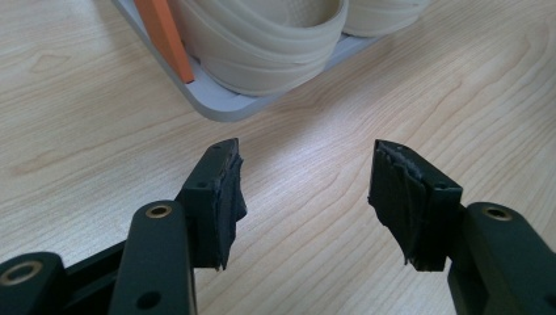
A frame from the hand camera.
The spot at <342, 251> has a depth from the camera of 16.1 centimetres.
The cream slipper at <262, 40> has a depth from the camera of 13.8 centimetres.
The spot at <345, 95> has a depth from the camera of 20.9 centimetres.
